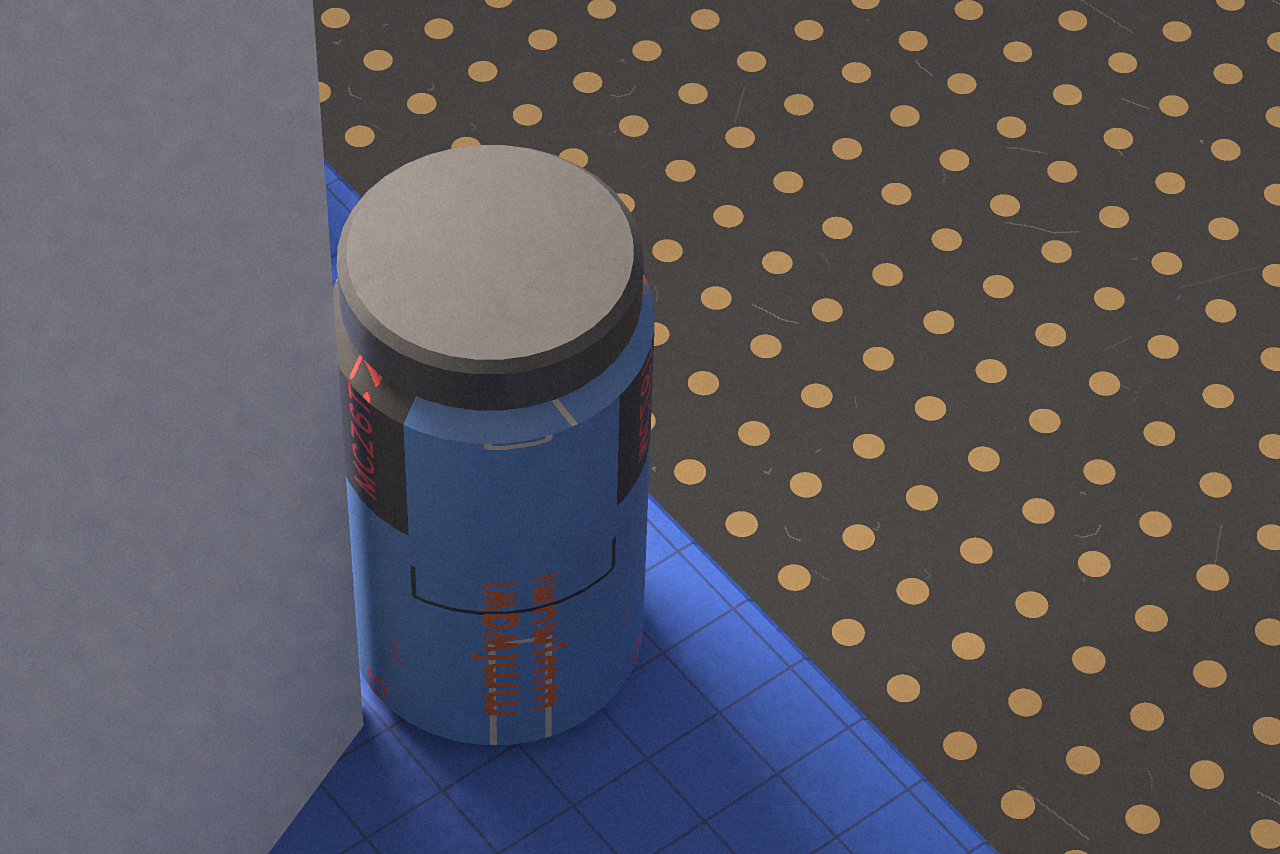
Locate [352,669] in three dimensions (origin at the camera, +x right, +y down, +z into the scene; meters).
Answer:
(-0.062, 0.052, 0.764)

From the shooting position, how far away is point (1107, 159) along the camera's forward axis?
79.66 inches

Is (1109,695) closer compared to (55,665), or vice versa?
(55,665)

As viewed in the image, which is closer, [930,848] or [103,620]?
[103,620]

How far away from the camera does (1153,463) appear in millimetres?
1885

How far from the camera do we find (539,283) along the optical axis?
2.273 ft

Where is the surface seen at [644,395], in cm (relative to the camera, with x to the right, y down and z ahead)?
(0.1, -0.6, 71.7)

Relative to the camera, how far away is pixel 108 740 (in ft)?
2.17

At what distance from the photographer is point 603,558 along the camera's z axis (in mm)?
738

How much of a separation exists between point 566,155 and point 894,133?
189mm

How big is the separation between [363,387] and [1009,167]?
135.1cm

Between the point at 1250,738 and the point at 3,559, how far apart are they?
4.133 feet

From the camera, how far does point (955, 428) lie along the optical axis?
189.7cm

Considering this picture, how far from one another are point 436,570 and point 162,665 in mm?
77

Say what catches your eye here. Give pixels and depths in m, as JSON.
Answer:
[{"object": "jar", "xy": [495, 440], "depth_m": 0.693}]

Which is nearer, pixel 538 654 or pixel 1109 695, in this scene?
pixel 538 654

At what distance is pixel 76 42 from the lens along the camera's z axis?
543mm

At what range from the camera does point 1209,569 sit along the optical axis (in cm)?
184.1
